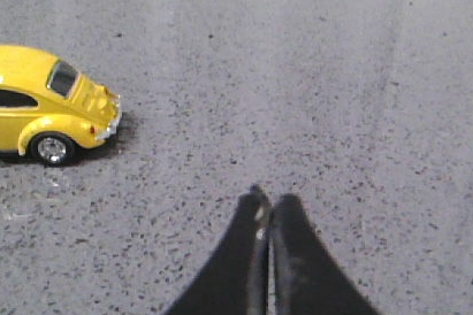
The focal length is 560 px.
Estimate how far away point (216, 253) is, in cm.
9.0
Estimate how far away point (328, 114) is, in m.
0.305
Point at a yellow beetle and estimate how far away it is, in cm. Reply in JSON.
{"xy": [1, 97], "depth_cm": 24.2}
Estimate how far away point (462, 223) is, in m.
0.235
